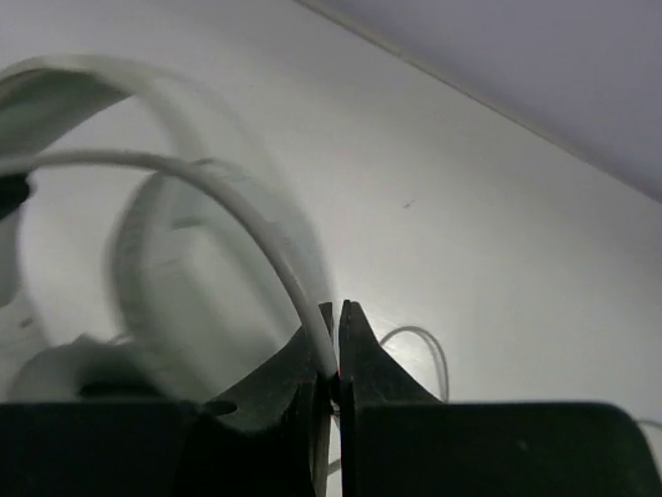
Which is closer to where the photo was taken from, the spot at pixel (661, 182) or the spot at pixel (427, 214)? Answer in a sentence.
It looks like the spot at pixel (427, 214) is nearer.
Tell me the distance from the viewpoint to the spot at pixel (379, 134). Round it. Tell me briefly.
Approximately 59 cm.
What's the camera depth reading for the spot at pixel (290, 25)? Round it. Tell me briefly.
Somewhere near 61 cm.
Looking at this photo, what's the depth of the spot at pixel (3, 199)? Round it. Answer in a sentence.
Its depth is about 26 cm.
